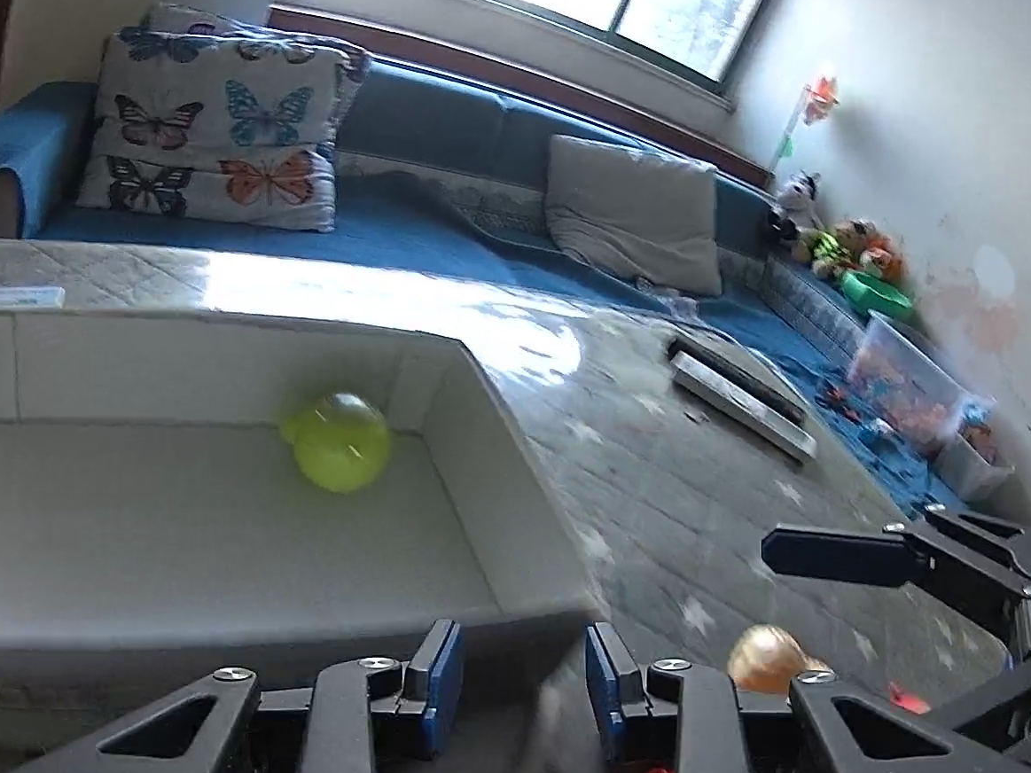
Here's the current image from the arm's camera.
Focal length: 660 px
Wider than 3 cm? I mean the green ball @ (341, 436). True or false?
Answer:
True
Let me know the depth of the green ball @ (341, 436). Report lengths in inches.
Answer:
Maybe 12.0 in.
